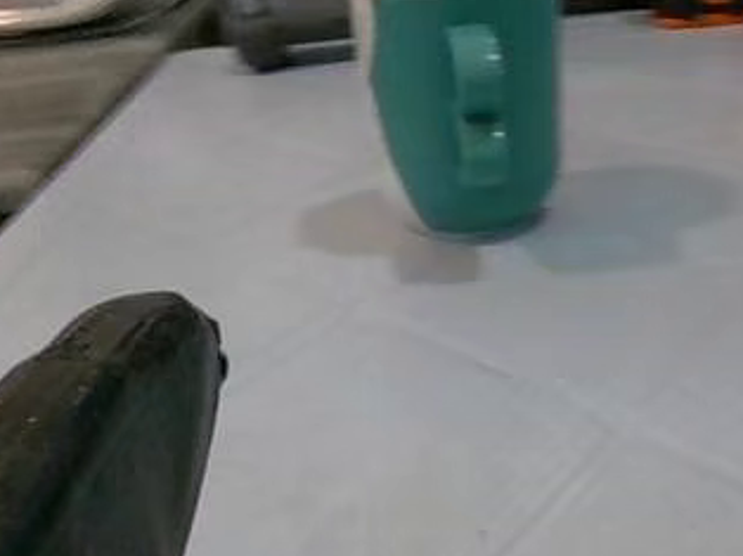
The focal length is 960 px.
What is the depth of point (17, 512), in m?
0.063
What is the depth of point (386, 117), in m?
0.374
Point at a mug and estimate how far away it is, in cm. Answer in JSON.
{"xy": [467, 39], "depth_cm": 33.3}
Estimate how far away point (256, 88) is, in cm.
67.0
